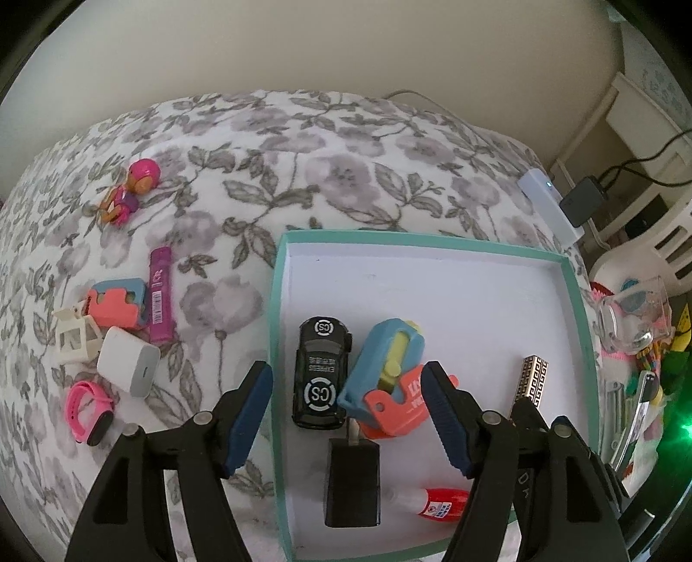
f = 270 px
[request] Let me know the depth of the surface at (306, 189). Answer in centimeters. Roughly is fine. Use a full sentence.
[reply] The estimated depth of the surface at (306, 189) from the camera is 23 cm.
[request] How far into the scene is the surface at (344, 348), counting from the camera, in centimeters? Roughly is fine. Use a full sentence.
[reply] The range from the camera to the surface at (344, 348) is 16 cm.
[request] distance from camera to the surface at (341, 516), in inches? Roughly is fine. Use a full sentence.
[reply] Looking through the camera, the surface at (341, 516) is about 4 in away.
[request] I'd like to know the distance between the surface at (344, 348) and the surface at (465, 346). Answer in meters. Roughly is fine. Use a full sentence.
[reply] The segment joining the surface at (344, 348) and the surface at (465, 346) has a length of 0.10 m.
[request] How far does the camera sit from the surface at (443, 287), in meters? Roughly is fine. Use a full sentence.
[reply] From the viewpoint of this photo, the surface at (443, 287) is 0.21 m away.
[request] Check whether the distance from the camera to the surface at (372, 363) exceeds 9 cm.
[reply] Yes
